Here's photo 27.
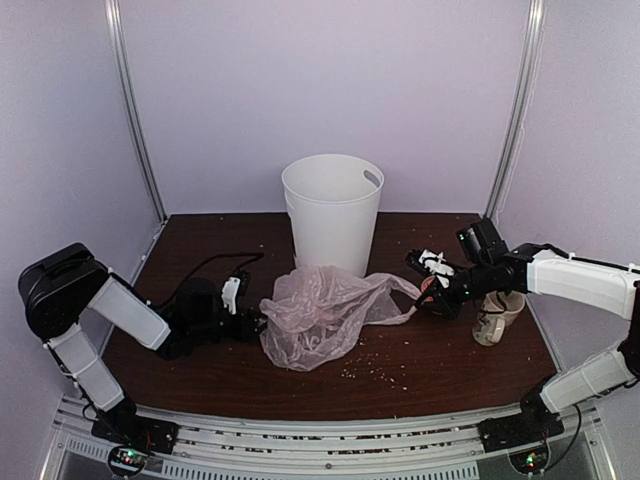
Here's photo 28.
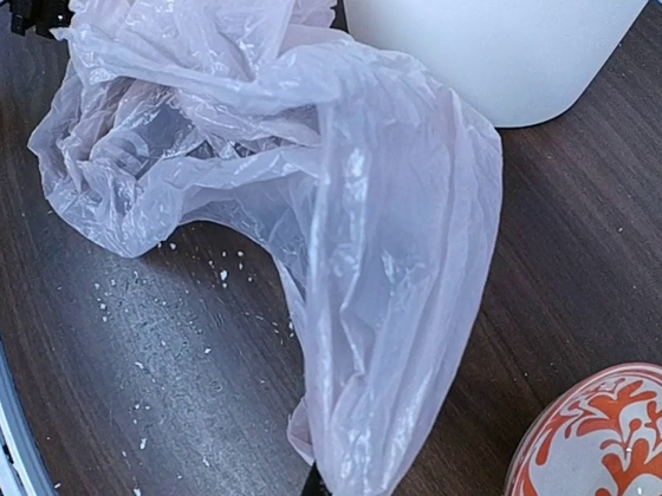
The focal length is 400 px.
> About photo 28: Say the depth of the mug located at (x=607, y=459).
~15.5 centimetres
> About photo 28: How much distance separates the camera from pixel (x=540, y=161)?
~22.9 centimetres
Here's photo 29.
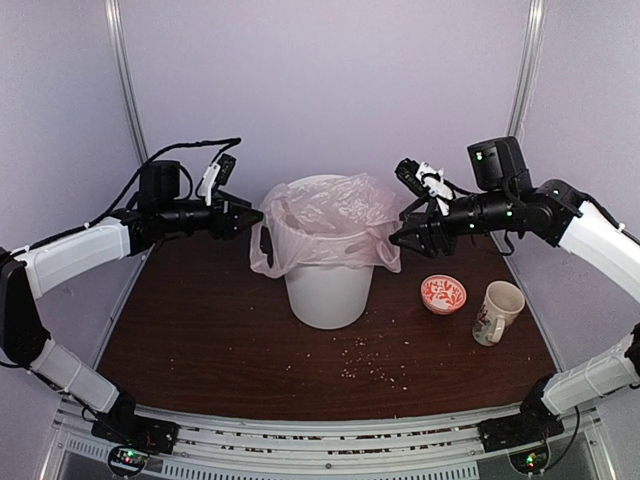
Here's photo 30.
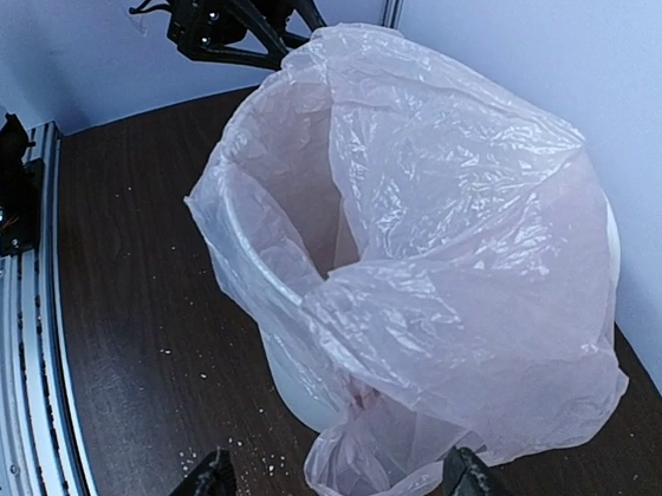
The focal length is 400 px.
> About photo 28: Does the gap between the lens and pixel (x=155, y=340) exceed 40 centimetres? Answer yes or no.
no
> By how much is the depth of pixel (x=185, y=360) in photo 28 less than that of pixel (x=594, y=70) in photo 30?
22.1 centimetres
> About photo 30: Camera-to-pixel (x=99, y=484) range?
~31.0 centimetres
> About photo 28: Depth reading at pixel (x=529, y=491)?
~15.1 centimetres
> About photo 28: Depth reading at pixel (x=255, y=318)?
~21.5 centimetres
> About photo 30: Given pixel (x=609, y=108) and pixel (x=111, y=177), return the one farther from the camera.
pixel (x=111, y=177)
